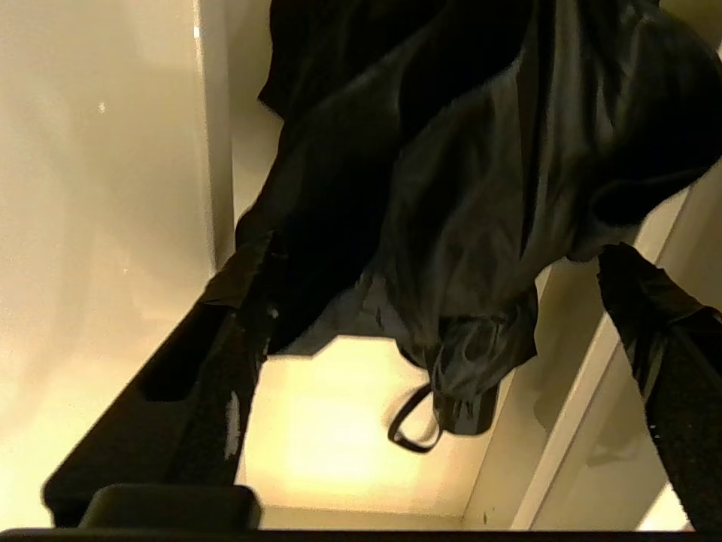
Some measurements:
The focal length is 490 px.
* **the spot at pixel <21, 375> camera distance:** 0.255 metres
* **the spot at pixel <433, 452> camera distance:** 0.354 metres
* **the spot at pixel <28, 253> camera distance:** 0.226 metres
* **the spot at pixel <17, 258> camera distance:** 0.227 metres
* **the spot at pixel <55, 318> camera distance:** 0.240 metres
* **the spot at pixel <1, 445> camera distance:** 0.274 metres
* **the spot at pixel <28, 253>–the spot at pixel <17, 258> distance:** 0.006 metres
